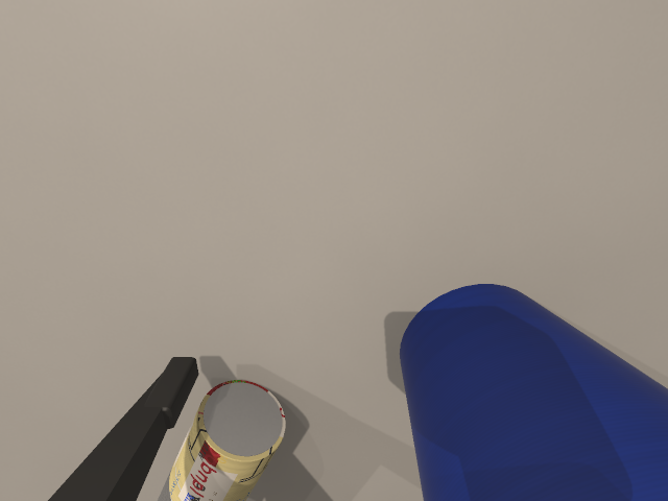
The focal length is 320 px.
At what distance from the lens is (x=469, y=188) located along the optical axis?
0.272 ft

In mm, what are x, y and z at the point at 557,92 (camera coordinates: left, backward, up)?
(-52, -75, 37)

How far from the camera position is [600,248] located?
0.09m

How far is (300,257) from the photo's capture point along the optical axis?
89 mm

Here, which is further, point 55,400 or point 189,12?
point 55,400

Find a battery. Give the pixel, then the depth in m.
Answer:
[227,445], 0.084 m

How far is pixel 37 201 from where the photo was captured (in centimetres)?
8.1

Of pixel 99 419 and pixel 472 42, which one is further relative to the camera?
pixel 99 419

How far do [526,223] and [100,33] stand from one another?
0.363ft

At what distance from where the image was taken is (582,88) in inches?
2.94

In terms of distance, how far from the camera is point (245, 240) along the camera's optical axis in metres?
0.09

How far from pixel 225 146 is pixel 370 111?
35mm

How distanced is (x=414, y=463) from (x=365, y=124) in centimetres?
12.5

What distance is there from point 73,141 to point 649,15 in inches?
5.22

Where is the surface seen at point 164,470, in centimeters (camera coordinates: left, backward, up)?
(6.4, -12.1, -8.3)

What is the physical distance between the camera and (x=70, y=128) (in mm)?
74

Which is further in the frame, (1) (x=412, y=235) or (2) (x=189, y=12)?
(1) (x=412, y=235)

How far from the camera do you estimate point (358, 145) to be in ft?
0.26
